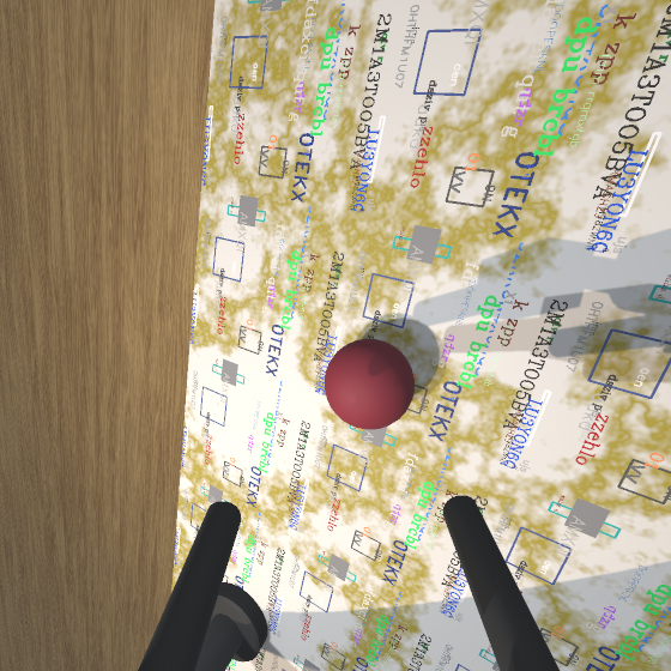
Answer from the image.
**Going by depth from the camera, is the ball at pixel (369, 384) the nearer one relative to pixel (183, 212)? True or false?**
true

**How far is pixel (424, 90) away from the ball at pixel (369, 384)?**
203 millimetres

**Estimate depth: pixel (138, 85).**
1151 millimetres

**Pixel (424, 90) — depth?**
220 millimetres

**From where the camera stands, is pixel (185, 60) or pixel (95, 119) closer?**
pixel (185, 60)

